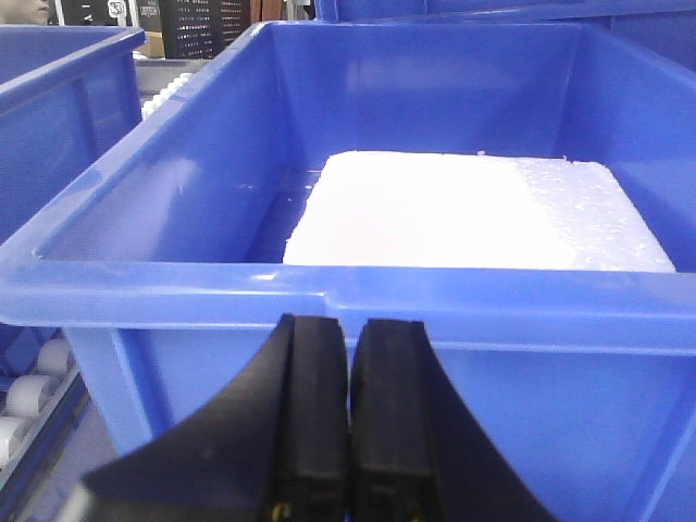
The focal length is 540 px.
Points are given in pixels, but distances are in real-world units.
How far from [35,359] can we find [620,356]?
368 mm

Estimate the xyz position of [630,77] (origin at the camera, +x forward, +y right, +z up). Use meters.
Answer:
(0.442, 0.241, 0.130)

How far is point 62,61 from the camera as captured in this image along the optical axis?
448 millimetres

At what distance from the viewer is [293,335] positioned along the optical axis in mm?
111

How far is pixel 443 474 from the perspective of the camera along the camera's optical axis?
7.1 centimetres

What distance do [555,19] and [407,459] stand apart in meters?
0.594

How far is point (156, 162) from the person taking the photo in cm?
27.7

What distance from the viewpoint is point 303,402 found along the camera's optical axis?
0.294 feet

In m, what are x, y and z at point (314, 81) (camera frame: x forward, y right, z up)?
(0.595, -0.023, 0.173)

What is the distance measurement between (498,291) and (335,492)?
10.1cm

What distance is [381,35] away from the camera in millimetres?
569

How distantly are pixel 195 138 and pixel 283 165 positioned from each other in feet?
0.957

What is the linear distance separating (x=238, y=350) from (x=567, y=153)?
19.14 inches

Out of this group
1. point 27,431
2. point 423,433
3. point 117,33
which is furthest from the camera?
point 117,33

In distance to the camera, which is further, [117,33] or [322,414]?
[117,33]

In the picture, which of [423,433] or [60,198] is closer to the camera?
[423,433]

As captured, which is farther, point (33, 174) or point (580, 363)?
point (33, 174)

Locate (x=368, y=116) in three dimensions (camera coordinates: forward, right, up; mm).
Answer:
(608, 37, 136)

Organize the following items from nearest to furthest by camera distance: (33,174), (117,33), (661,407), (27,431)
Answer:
1. (661,407)
2. (27,431)
3. (33,174)
4. (117,33)

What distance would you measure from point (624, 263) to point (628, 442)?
6.01 inches

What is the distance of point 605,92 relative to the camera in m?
0.490

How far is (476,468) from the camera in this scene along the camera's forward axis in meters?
0.074

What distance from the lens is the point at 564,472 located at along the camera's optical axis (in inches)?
8.69
